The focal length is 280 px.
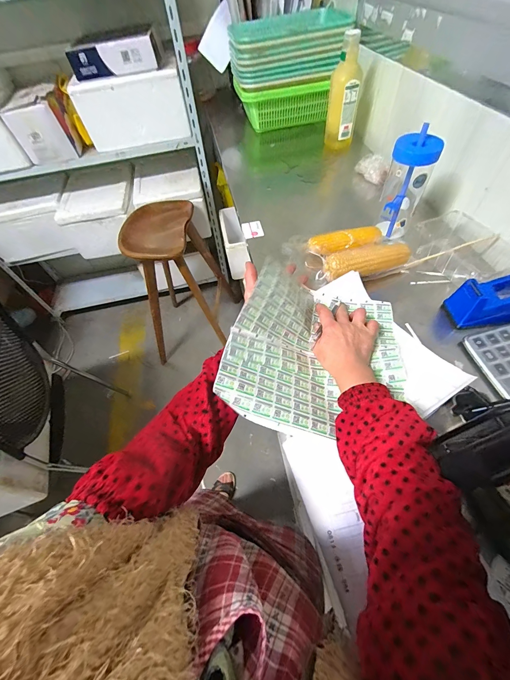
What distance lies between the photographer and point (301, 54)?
2.656ft

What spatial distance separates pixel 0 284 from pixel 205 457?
1642 millimetres

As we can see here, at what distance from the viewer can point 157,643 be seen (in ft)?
0.538

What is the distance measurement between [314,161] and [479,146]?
17.99 inches

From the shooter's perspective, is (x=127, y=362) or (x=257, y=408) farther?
(x=127, y=362)

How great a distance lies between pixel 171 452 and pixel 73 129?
1.378 meters

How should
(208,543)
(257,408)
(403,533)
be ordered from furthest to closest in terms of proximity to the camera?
(257,408)
(208,543)
(403,533)

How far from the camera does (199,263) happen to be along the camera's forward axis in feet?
5.168

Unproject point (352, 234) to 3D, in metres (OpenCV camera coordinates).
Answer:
(0.197, -0.214, 0.558)

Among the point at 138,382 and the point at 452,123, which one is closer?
the point at 452,123

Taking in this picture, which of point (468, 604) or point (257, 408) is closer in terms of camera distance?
point (468, 604)

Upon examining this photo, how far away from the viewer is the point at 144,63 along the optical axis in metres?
0.963

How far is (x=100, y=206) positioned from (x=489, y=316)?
1394mm

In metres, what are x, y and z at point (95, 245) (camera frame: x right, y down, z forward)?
(-0.764, -0.455, 1.324)

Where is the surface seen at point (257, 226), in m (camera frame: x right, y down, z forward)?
(0.006, -0.276, 0.671)

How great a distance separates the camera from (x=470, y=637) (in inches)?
6.93

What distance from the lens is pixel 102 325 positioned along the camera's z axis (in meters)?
1.725

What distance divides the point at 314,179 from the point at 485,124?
469 mm

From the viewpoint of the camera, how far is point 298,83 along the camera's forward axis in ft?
2.797

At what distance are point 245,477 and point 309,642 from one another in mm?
1066

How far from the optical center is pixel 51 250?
1422 mm

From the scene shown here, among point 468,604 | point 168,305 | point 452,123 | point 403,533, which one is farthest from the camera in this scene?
point 168,305

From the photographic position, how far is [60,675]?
13.3 centimetres
